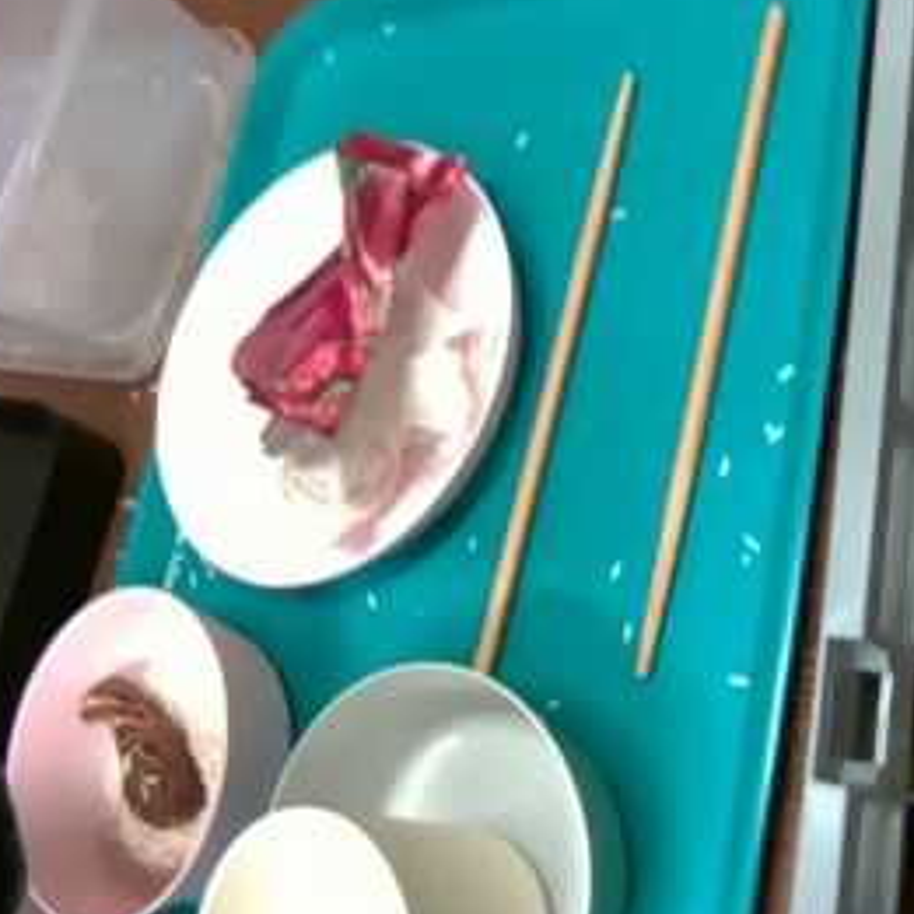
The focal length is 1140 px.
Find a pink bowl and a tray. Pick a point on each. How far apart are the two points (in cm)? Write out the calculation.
Pink bowl: pixel (148, 758), depth ≈ 42.5 cm
Tray: pixel (698, 800), depth ≈ 34.1 cm
Offset across the image ≈ 19.6 cm
Depth offset = 42.5 - 34.1 = 8.4 cm
Straight-line distance = √(offset across the image² + depth offset²) = √(19.6² + 8.4²) = 21.3 cm
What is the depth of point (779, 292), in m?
0.38
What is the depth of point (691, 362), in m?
0.39
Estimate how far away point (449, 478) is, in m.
0.41
